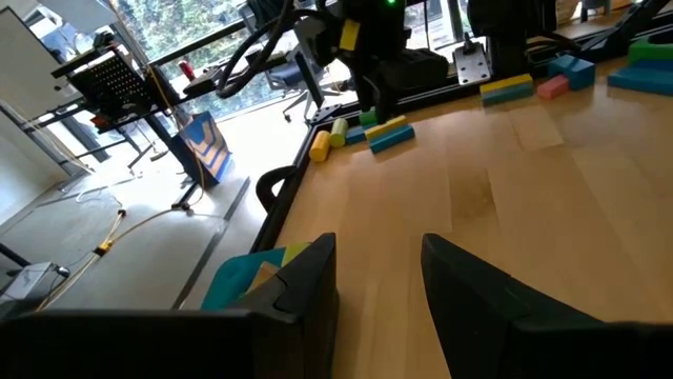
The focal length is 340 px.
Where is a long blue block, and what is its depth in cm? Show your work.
Position in the image: (401, 135)
Edges: (370, 147), (413, 129)
Size in the image = √((413 - 370)² + (147 - 129)²) = 47 px
Physical size ≈ 7.4 cm
Distance = focal length · physical size / size in the image = 340 · 7.4 / 47 = 53.5 cm
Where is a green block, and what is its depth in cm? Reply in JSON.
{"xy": [644, 51], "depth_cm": 45.2}
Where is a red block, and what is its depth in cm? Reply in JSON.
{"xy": [554, 87], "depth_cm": 48.6}
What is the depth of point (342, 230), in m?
0.45
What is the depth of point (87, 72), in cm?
204.6
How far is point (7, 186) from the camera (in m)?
4.00
